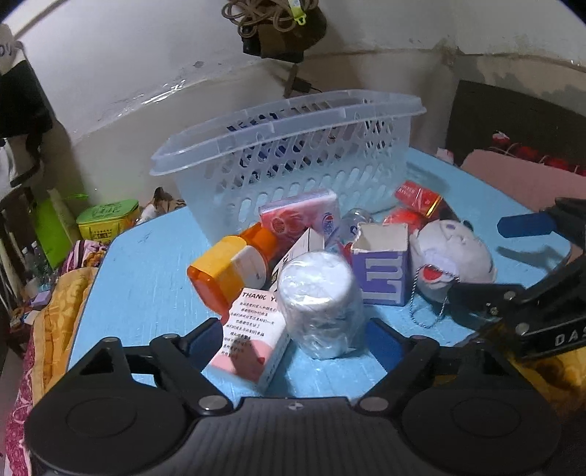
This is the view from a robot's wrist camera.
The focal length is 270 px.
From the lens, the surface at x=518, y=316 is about 4 inches away.
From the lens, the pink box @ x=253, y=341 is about 6 inches away.
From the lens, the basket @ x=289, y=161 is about 9 inches away.
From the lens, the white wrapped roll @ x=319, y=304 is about 5 inches away.
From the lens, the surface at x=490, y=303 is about 5 inches away.
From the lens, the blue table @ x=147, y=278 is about 11 inches away.
